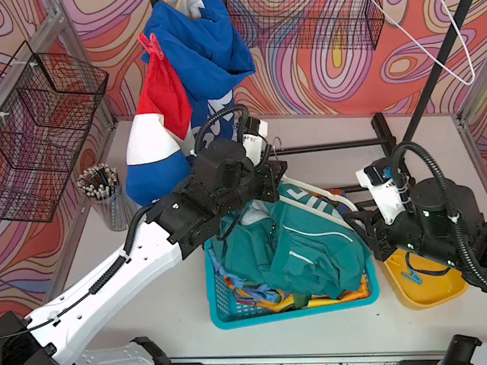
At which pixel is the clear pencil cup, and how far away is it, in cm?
(98, 186), 83.9 cm
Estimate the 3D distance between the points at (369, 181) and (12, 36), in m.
0.809
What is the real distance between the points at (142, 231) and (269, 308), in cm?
42.8
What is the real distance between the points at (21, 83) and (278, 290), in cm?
69.4
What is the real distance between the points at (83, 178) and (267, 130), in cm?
48.2
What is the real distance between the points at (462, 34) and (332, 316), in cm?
83.5
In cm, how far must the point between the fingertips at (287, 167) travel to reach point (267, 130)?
10.4
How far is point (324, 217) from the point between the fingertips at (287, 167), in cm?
11.9
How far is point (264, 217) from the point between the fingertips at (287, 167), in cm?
15.1
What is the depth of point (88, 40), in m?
1.028
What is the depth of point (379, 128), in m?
1.160
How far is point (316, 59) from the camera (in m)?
1.108
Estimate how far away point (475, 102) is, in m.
1.193
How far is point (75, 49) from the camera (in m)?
1.026
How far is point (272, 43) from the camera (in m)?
1.070
